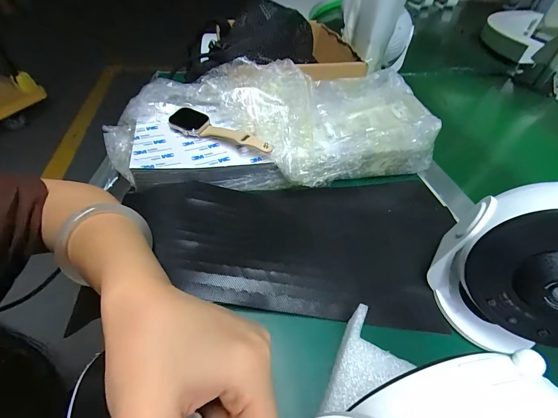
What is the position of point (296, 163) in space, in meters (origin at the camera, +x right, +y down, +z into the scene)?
(0.018, -0.047, 0.294)

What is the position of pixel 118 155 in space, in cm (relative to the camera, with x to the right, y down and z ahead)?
(-18.3, -6.1, 32.3)

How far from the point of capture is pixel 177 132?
1.069ft

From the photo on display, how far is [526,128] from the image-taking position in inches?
26.35

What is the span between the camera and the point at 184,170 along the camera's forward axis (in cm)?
29.2

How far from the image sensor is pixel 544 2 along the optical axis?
1.061m

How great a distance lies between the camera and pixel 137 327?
12.4cm

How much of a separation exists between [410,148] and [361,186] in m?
0.069

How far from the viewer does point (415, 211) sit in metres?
0.317

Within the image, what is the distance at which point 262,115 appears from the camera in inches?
12.96

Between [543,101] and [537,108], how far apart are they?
16mm

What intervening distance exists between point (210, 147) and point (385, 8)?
13.83 inches

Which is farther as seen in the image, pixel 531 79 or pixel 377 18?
pixel 531 79

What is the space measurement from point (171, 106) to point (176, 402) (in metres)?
0.324

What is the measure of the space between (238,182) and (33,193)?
0.177 meters

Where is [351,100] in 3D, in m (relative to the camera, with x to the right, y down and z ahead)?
(0.094, -0.141, 0.369)

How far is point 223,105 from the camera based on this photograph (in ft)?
1.109

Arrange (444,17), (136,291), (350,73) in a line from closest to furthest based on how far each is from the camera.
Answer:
(136,291) → (350,73) → (444,17)

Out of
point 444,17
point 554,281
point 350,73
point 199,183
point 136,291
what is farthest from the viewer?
point 444,17

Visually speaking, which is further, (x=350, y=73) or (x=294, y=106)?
(x=350, y=73)

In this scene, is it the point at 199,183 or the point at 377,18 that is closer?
the point at 199,183

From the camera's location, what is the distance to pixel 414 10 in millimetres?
1247

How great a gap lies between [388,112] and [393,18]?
0.207 m
